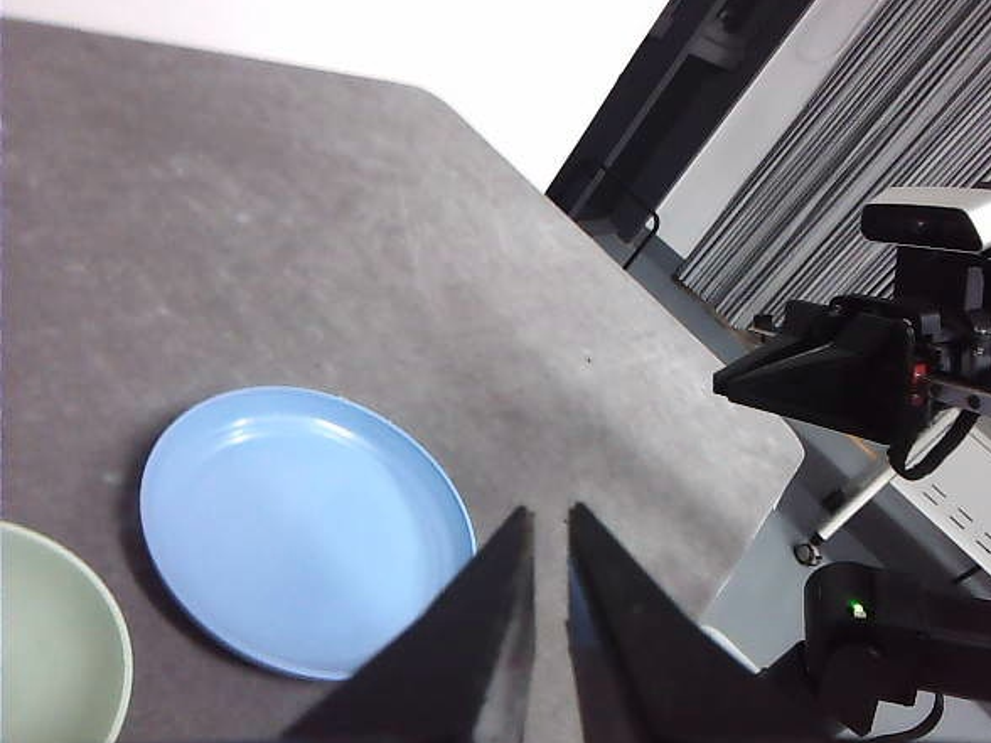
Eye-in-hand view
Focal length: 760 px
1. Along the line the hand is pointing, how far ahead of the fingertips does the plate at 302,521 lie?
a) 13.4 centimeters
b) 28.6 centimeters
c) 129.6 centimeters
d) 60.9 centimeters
b
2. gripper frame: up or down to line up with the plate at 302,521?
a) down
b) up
a
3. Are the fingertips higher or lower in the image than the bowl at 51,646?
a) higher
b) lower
a
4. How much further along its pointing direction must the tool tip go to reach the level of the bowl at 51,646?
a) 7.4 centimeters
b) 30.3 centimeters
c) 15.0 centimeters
c
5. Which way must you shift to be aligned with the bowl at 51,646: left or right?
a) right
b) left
b
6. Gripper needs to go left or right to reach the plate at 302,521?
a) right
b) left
b
